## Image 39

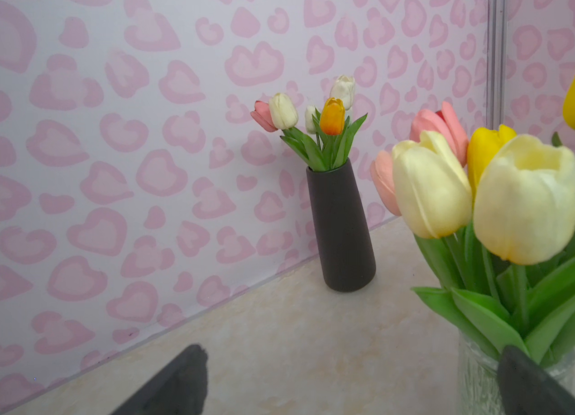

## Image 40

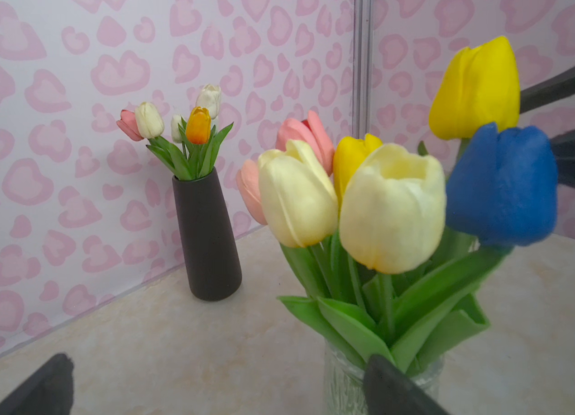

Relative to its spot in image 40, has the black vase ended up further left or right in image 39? right
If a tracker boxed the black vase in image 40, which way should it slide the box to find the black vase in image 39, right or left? right
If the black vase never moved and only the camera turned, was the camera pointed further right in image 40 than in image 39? yes
